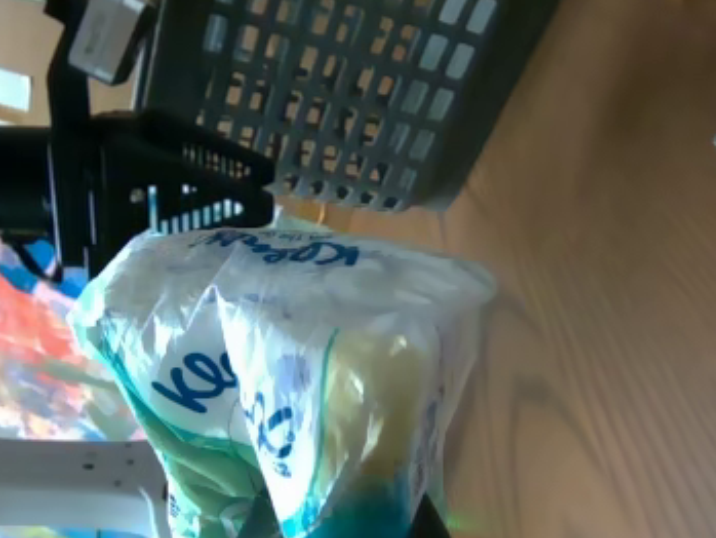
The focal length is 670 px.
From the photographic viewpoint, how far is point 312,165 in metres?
0.54

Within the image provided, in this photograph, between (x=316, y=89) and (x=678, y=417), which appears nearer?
(x=678, y=417)

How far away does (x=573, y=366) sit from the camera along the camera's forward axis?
1.146ft

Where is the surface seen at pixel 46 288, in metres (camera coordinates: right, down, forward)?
(-0.507, 0.032, 1.052)

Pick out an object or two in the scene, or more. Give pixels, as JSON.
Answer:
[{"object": "crinkled white-and-teal packet", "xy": [286, 362]}]

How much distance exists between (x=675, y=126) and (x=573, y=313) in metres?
0.10

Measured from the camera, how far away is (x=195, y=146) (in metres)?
0.38

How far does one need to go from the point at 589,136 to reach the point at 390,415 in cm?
36.4

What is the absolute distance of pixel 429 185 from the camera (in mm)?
566

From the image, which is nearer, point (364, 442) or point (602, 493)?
point (364, 442)

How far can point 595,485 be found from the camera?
305 mm

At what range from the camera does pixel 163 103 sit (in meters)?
0.47

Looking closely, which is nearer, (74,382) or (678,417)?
(678,417)

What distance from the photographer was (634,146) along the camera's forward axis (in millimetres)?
355

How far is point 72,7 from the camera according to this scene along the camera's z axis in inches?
12.18

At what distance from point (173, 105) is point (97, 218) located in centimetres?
20.1

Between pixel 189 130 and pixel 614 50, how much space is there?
0.828 feet

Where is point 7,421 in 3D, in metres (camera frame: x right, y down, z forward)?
(-0.652, 0.284, 1.187)
